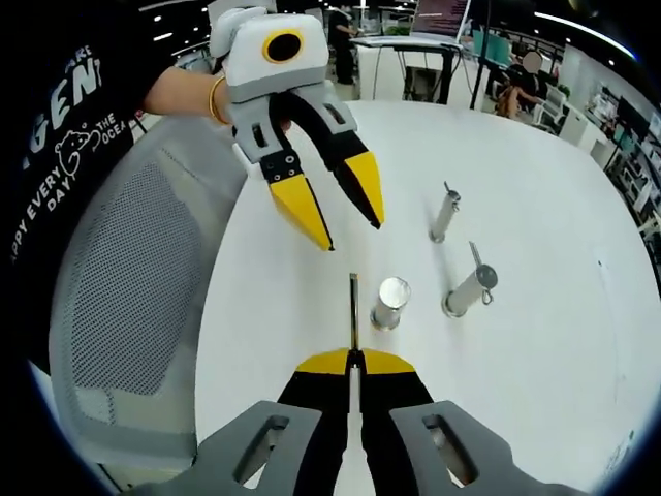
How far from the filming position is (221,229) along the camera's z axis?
289mm

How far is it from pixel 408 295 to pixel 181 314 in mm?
278

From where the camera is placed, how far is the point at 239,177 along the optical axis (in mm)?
309

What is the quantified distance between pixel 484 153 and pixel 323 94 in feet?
1.063

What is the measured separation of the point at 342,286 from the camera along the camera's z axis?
0.655 ft

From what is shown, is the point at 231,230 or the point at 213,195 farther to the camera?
the point at 213,195

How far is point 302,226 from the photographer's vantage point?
0.118 meters

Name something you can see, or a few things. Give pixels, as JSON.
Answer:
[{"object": "office chair", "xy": [135, 300]}, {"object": "thin cotter pin", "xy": [352, 310]}]

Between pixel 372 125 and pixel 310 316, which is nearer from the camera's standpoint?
pixel 310 316

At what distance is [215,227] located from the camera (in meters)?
0.280

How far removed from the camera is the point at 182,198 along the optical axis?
227mm

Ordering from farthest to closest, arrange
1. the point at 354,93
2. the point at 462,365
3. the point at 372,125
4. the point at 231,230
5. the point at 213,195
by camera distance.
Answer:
the point at 354,93
the point at 372,125
the point at 213,195
the point at 231,230
the point at 462,365

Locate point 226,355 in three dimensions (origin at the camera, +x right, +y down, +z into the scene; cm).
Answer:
(-11.1, 9.7, 16.8)

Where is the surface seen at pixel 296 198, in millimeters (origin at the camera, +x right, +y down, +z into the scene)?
(-26, -29, 115)

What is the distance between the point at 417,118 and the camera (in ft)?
1.238

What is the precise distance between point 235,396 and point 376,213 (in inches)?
7.59

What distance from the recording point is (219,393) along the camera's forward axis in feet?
0.487

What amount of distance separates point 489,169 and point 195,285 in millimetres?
481
